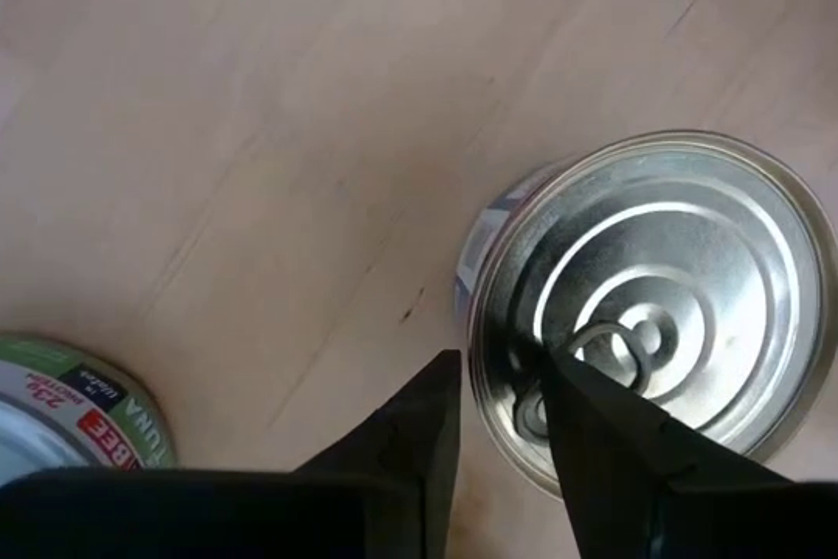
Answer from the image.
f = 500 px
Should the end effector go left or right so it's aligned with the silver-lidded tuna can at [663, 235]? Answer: right
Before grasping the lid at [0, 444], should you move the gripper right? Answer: no
